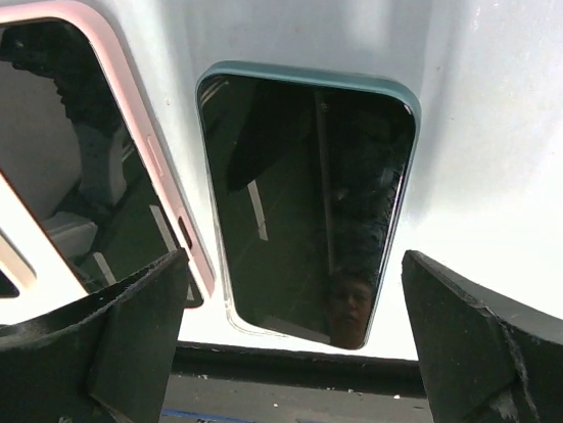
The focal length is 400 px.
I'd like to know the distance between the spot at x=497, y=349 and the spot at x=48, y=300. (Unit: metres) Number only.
0.261
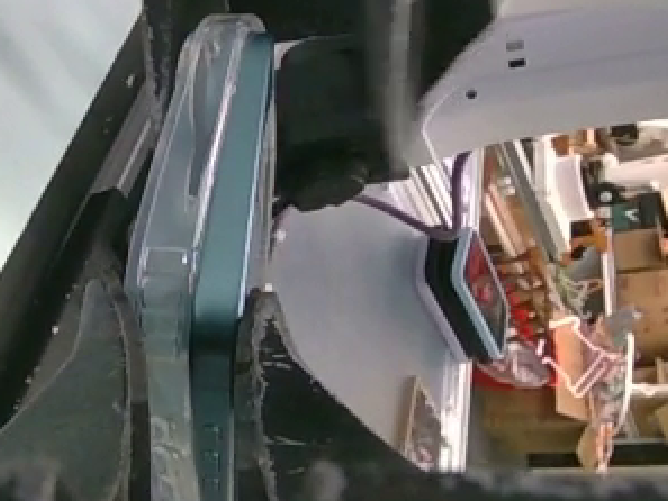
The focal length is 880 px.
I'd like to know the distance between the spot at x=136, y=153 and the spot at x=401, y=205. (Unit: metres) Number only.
0.434
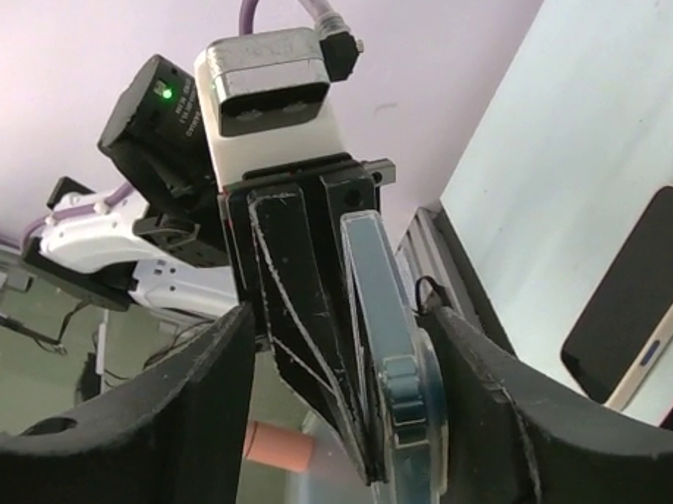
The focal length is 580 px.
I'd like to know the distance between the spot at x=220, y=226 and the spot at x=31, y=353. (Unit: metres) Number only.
1.152
